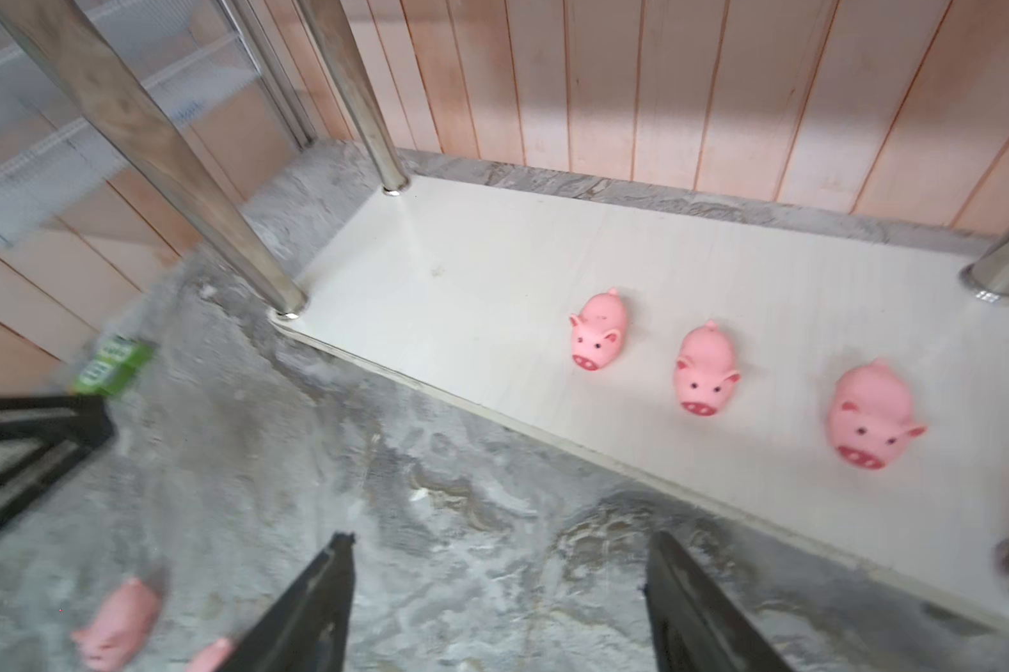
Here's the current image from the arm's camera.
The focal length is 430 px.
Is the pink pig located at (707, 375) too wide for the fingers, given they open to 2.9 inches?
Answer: no
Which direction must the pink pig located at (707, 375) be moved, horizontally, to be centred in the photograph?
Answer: left
